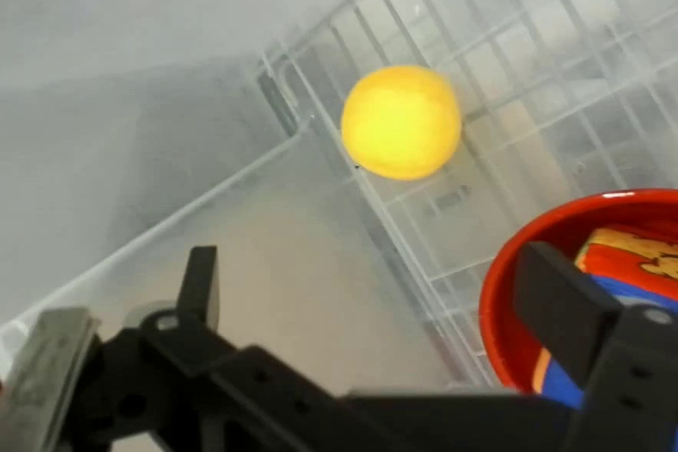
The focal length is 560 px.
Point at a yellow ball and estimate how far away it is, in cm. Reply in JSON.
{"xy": [401, 116], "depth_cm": 30.1}
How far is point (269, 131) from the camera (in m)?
0.404
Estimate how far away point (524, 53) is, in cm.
31.1
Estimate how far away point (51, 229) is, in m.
0.269
